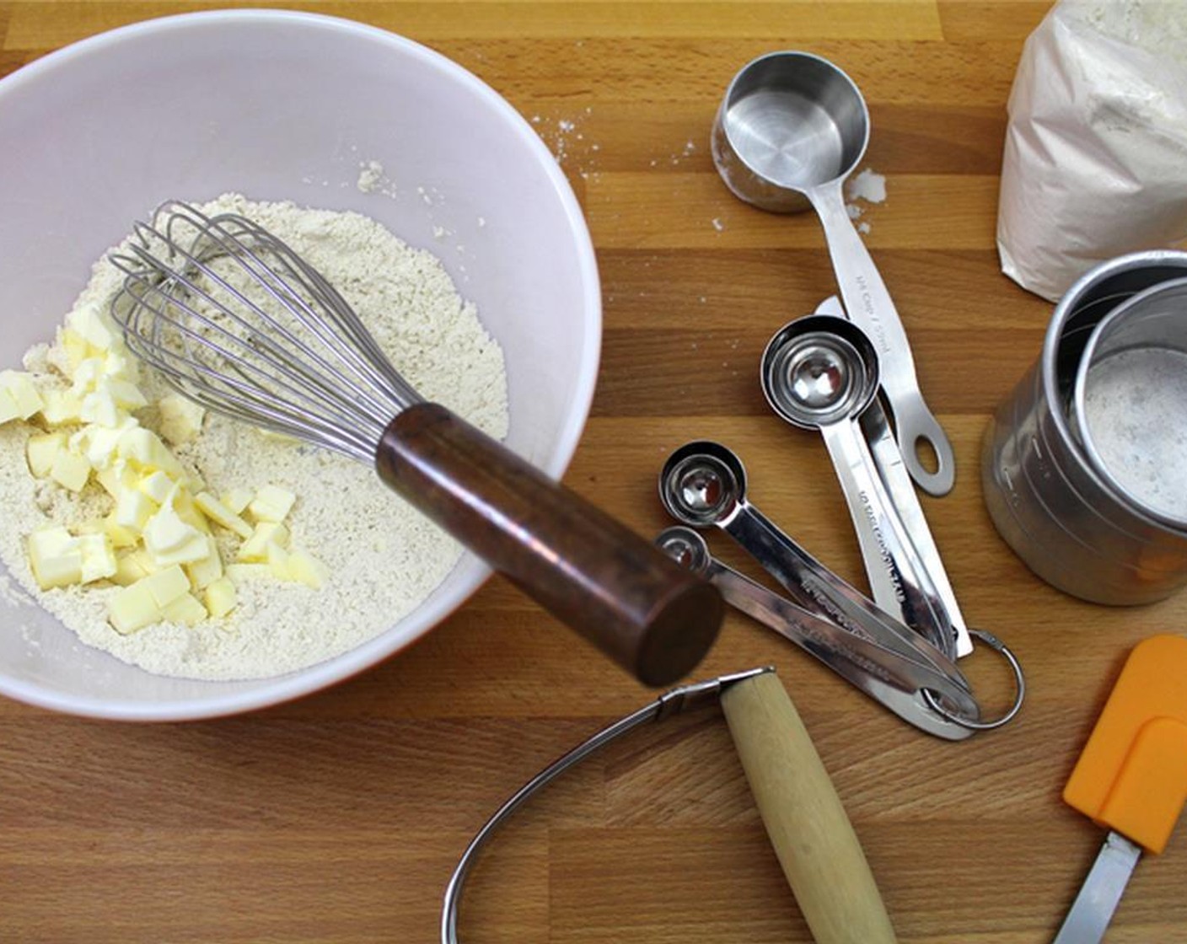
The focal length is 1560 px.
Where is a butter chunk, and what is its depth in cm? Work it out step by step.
Position in the image: (151, 601)
Edges: (108, 618), (189, 586)
Apparent size = √((189 − 108)² + (618 − 586)²) = 87 px
Physical size ≈ 2.6 cm
Depth = focal length × physical size ÷ apparent size = 1560 × 2.6 ÷ 87 = 46.6 cm
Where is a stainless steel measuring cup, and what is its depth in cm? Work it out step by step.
Position in the image: (805, 170)
Edges: (759, 60), (947, 490)
Apparent size = √((947 − 759)² + (490 − 60)²) = 469 px
Physical size ≈ 17.1 cm
Depth = focal length × physical size ÷ apparent size = 1560 × 17.1 ÷ 469 = 56.9 cm
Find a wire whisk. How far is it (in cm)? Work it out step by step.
Position in the image: (377, 420)
Edges: (125, 244), (704, 652)
Apparent size = √((704 − 125)² + (652 − 244)²) = 708 px
Physical size ≈ 20.8 cm
Depth = focal length × physical size ÷ apparent size = 1560 × 20.8 ÷ 708 = 45.8 cm
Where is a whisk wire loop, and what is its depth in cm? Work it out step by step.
Position in the image: (255, 330)
Edges: (128, 243), (387, 423)
Apparent size = √((387 − 128)² + (423 − 243)²) = 315 px
Physical size ≈ 10.3 cm
Depth = focal length × physical size ÷ apparent size = 1560 × 10.3 ÷ 315 = 51.0 cm
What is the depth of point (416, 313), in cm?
52.5
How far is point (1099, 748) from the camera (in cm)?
49.8
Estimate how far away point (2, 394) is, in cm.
48.6
